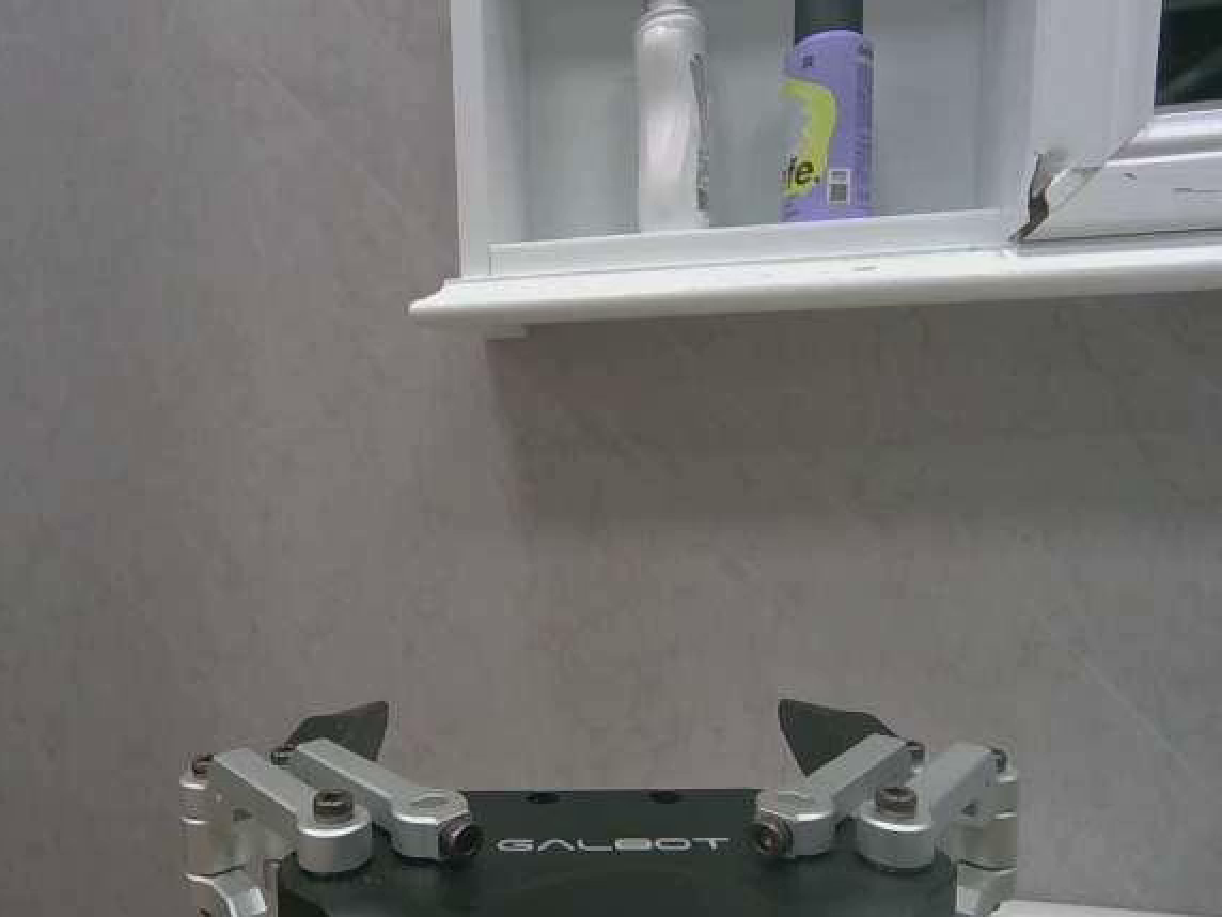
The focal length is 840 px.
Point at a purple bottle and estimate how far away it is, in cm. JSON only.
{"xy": [829, 69], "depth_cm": 41.0}
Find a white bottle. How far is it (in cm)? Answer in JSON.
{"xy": [669, 43], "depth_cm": 44.1}
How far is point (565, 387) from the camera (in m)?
0.544
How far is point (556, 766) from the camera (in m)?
0.582
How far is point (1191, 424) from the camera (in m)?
0.460
